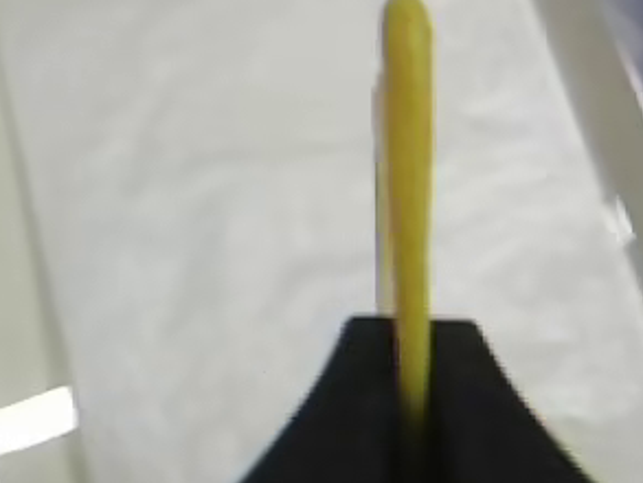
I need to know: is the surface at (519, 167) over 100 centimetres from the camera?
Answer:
No.
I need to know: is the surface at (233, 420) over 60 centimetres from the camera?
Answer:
No.
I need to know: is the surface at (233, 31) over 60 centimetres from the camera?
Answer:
No.
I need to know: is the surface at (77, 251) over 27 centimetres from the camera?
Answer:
Yes.
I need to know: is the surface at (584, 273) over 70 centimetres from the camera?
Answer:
No.
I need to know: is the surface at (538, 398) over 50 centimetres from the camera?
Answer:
No.
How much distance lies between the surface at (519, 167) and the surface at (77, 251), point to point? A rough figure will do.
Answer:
16 centimetres.
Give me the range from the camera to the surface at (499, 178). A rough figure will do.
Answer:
39 centimetres.
